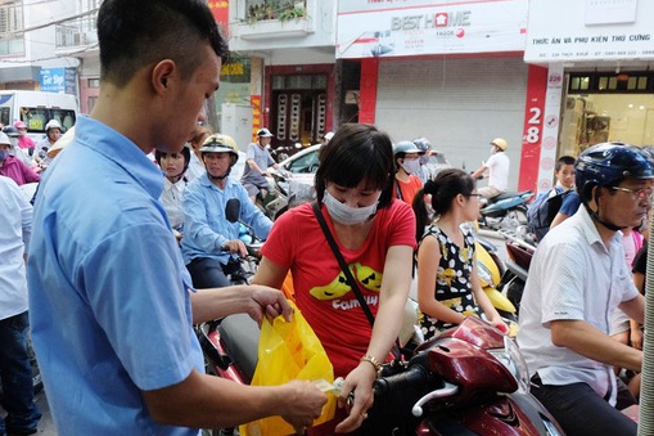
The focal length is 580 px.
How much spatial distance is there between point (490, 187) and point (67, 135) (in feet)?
25.7

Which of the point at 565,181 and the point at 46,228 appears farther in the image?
the point at 565,181

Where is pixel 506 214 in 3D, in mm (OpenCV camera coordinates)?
(3194, -66, 10390)

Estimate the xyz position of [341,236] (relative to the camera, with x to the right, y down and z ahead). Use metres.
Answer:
(0.05, 0.07, 2.14)

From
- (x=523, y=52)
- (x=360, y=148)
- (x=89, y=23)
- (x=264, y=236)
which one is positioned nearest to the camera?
(x=360, y=148)

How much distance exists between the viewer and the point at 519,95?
1299 cm

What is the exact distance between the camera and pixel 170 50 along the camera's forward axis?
1244 mm

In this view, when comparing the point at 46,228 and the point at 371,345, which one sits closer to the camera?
the point at 46,228

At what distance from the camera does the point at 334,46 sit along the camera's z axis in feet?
50.9

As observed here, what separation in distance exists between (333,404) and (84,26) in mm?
24614

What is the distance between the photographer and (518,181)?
12990 millimetres

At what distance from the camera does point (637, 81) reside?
38.1 feet

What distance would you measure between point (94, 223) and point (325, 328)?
1.16 m

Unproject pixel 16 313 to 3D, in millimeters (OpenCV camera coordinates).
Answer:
(-1888, 578, 3528)

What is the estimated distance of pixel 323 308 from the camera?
2.11m

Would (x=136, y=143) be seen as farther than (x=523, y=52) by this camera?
No

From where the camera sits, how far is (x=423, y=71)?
1442 centimetres

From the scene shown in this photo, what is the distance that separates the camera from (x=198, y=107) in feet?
4.33

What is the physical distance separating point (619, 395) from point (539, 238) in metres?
3.54

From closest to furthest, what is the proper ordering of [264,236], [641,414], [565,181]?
[641,414], [264,236], [565,181]

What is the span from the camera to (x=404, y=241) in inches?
83.4

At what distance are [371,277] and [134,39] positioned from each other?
1.20 m

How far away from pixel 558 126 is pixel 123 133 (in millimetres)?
12447
